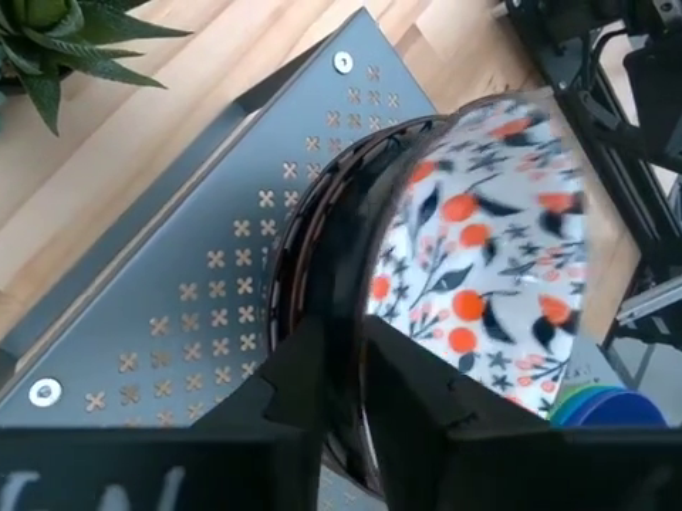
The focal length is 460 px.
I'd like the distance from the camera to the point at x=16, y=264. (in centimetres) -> 25.5 cm
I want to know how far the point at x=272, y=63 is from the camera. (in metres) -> 0.350 m
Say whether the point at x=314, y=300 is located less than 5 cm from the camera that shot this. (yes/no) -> no
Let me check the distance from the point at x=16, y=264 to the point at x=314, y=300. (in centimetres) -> 23.9 cm
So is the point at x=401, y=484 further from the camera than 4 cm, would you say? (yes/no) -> yes
